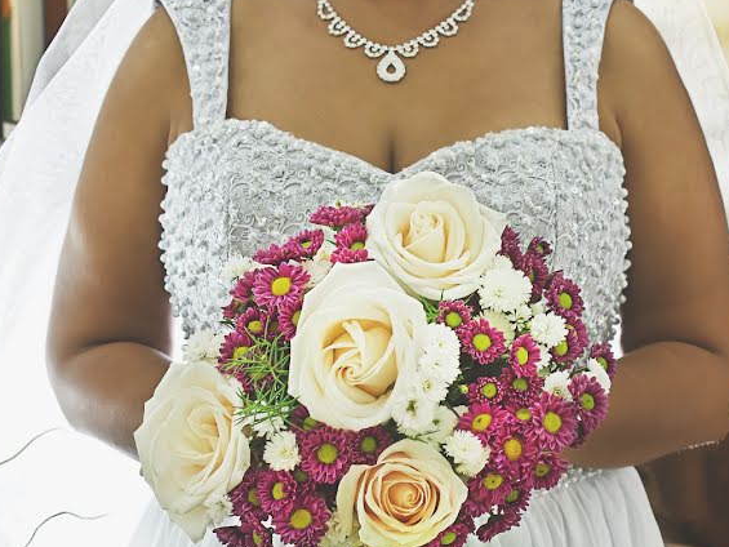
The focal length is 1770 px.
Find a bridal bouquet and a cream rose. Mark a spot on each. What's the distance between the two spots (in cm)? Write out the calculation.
Bridal bouquet: at (379, 392), depth ≈ 114.5 cm
Cream rose: at (192, 445), depth ≈ 116.1 cm
Difference in the image plane ≈ 12.7 cm
Depth difference = 116.1 - 114.5 = 1.6 cm
Total distance = sqrt(difference in the image plane^2 + depth difference^2) = sqrt(12.7^2 + 1.6^2) = 12.8 cm
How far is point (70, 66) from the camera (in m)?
1.658
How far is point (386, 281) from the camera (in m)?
1.157
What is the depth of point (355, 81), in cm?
154.7
